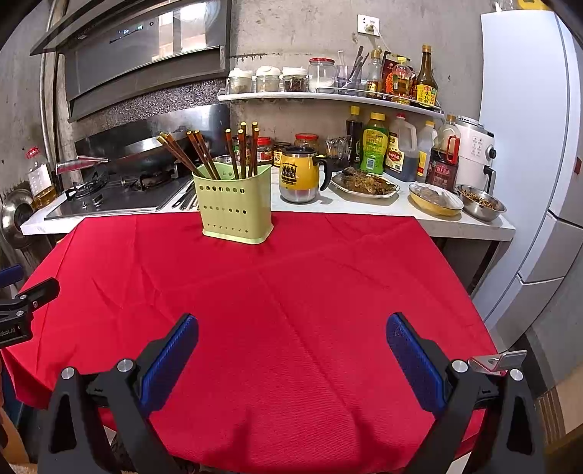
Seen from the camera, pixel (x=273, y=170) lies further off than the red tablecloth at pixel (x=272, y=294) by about 52 centimeters.
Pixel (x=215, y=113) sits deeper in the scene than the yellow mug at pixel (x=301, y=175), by 25 centimeters.
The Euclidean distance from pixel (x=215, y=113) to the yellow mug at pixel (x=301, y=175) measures 53 centimeters.
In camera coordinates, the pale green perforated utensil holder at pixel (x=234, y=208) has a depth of 42 centimeters.
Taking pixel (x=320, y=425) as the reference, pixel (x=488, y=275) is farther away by 54 centimeters.
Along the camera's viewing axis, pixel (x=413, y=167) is 79 centimeters out.
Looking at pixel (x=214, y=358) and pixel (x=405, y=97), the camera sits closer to pixel (x=214, y=358).
